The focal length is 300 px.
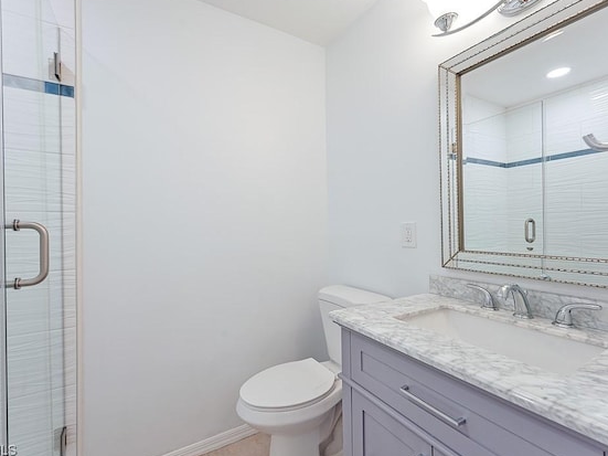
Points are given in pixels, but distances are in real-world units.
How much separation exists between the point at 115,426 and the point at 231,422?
570 mm

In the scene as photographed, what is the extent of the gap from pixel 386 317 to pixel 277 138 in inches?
49.7

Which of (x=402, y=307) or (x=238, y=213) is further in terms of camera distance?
(x=238, y=213)

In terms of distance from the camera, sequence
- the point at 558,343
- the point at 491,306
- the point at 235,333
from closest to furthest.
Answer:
the point at 558,343, the point at 491,306, the point at 235,333

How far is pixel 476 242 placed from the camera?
118 centimetres

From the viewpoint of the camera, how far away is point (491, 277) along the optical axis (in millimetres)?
1130

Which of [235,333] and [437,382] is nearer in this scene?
[437,382]

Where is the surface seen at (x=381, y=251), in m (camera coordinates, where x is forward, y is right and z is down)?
(1.59, 0.40, 0.12)

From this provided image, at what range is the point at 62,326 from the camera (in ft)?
4.07

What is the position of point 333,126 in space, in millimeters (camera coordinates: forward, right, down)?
(1940, 188, -655)

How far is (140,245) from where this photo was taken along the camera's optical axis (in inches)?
55.6

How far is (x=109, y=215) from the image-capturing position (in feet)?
4.40

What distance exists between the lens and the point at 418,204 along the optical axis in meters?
1.39

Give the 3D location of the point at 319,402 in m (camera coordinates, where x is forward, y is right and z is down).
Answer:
(1.27, 0.06, 0.73)

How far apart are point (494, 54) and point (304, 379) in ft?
5.03

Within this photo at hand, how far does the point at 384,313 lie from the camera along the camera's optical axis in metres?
1.03

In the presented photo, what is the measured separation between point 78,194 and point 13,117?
1.23ft

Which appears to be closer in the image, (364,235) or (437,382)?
(437,382)

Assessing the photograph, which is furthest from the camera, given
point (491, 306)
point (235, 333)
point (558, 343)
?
point (235, 333)

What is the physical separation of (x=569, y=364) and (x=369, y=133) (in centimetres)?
126

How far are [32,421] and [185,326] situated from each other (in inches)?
25.0

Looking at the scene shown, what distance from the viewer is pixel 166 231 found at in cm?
148

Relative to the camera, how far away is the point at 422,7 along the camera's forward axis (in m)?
1.35
